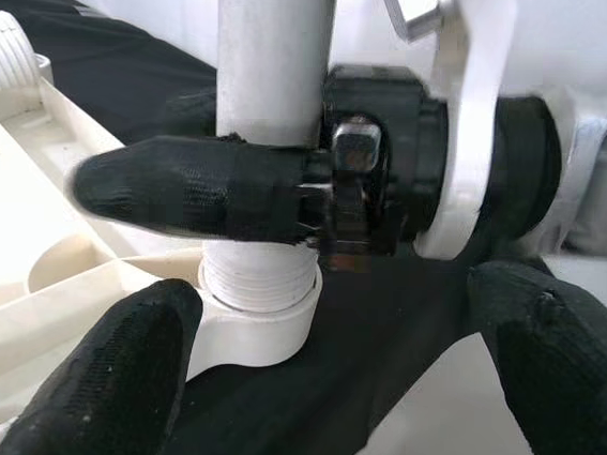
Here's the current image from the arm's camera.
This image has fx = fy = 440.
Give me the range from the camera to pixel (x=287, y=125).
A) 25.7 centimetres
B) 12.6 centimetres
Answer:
B
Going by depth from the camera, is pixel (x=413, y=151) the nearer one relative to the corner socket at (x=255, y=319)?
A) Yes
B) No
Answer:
A
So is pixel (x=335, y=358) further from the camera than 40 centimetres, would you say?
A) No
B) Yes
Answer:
A
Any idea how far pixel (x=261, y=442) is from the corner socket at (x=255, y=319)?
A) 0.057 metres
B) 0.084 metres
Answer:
A
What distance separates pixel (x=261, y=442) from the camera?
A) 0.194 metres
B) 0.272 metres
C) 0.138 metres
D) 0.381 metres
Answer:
A
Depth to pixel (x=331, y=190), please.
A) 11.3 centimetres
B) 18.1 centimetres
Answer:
A
